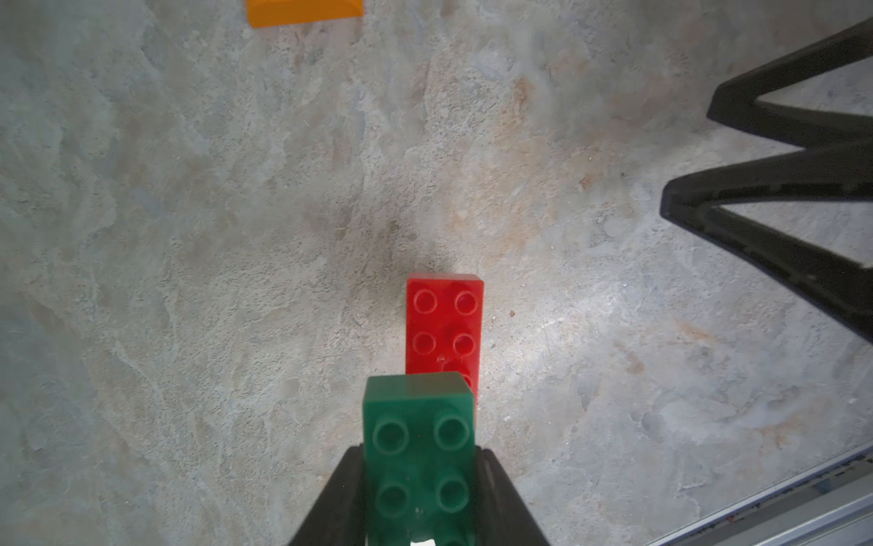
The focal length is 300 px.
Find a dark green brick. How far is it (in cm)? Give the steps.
Position in the image: (419, 442)
Edge pixels: (365, 460), (474, 458)
Size in the image = √((474 − 365)² + (460 − 458)²) = 109 px
Real size ≈ 2.7 cm
Distance = focal length × real size ÷ size in the image = 300 × 2.7 ÷ 109 = 7.4 cm
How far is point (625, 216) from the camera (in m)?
0.185
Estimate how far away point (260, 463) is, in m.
0.227
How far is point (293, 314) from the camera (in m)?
0.202
